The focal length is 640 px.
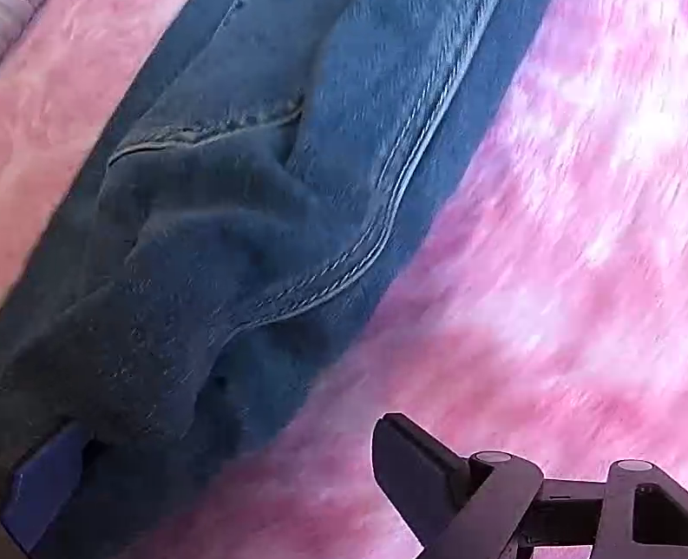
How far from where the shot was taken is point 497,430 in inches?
7.74

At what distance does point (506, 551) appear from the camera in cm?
7.6

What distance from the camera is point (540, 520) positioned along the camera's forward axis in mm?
90

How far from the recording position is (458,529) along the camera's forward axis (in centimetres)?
7.9

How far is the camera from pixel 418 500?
0.372 feet

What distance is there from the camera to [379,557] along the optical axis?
0.652ft

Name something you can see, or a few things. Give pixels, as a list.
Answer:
- bedspread (655, 188)
- jeans (359, 75)

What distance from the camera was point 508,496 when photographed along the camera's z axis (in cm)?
8.8
